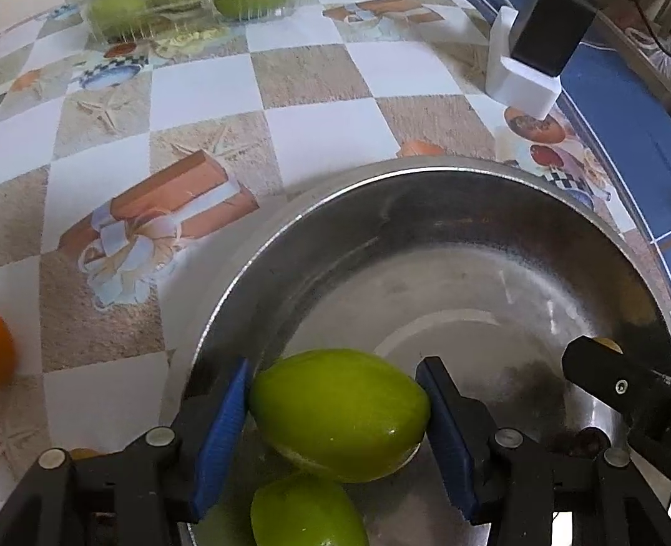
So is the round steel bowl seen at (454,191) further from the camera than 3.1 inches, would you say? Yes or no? yes
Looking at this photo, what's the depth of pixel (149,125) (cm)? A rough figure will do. I'd estimate 19 centimetres.
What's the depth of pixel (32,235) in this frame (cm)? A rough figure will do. Close to 16 centimetres.
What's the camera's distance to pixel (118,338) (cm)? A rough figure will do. The camera is 14 centimetres from pixel (118,338).
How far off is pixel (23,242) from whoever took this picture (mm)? 154 millimetres, roughly.
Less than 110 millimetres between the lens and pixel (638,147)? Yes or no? no
